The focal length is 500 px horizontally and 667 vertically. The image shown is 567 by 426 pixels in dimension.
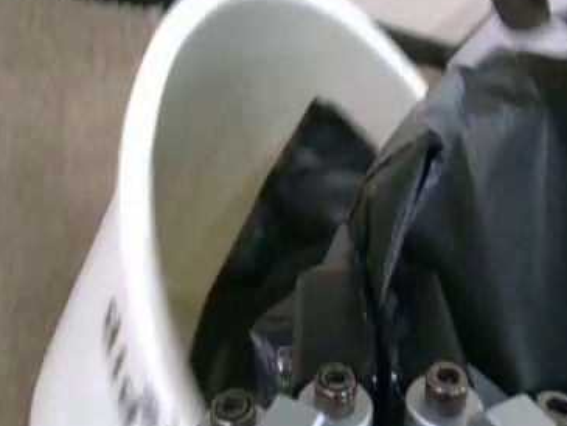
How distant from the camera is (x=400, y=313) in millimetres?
109

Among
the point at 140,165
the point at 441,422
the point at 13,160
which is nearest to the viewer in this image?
the point at 441,422

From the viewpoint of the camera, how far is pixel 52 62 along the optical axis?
1.597 feet

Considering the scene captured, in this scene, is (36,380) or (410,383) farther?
(36,380)

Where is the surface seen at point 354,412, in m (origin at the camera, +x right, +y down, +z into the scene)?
(0.013, 0.027, 0.088)

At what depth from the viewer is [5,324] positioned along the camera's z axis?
0.38 m

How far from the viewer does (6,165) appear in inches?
16.73

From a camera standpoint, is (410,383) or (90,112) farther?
(90,112)

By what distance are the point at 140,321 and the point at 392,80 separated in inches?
8.84

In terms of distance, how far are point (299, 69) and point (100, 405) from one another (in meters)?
0.19

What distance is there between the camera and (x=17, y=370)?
37.1cm

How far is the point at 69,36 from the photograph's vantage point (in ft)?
1.67

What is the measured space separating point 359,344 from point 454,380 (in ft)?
0.07

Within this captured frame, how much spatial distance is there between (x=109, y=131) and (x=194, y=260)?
17.0 cm

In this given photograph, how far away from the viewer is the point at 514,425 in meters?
0.07

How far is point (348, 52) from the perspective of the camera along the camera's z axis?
320 mm

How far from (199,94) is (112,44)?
12.08 inches

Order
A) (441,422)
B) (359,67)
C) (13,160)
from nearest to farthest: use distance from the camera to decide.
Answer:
(441,422), (359,67), (13,160)

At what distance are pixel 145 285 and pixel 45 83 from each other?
0.37 meters

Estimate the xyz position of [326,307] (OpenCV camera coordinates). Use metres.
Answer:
(0.010, 0.016, 0.110)

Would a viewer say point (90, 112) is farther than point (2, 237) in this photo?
Yes

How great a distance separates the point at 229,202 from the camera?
1.234 ft

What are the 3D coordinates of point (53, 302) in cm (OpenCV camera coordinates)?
(-17.9, 5.3, 40.4)
